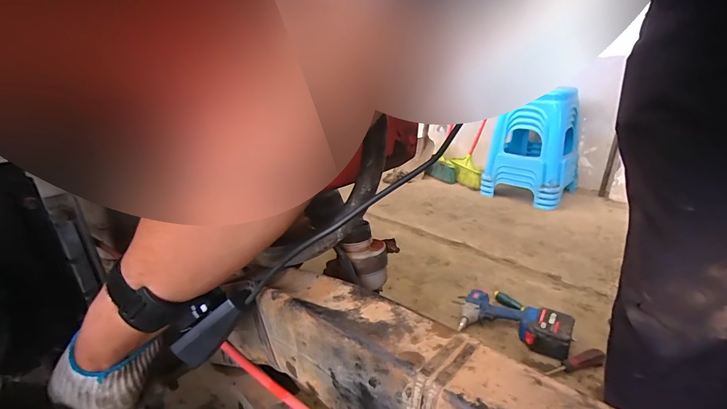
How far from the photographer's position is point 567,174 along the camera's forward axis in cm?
202.1

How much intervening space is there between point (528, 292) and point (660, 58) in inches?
39.73

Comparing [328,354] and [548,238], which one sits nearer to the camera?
[328,354]

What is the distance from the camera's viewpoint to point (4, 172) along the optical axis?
1.589ft

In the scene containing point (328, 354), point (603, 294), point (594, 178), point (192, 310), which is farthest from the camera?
point (594, 178)

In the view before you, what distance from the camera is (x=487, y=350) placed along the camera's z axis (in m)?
0.22

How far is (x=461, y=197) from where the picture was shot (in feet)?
7.29

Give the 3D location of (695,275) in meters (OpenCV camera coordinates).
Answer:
(0.358, 0.076, 0.385)

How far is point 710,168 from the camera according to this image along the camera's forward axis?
14.69 inches

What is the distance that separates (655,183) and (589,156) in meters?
2.18

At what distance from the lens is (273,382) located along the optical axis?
35.1cm

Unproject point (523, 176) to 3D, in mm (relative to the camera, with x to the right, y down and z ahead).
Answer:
(927, -165, 2081)

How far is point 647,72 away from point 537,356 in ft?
2.69

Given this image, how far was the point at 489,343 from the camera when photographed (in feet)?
3.49

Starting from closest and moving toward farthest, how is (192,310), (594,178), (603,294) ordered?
(192,310), (603,294), (594,178)

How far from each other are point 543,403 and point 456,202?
198.8 cm

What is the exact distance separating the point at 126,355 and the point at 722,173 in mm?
596

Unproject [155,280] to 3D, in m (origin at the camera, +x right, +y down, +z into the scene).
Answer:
(-0.153, 0.056, 0.264)

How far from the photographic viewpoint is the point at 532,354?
1001 mm

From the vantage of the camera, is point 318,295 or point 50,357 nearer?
point 318,295

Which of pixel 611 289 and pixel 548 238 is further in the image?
pixel 548 238

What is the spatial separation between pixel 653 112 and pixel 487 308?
32.42 inches

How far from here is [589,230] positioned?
5.747ft
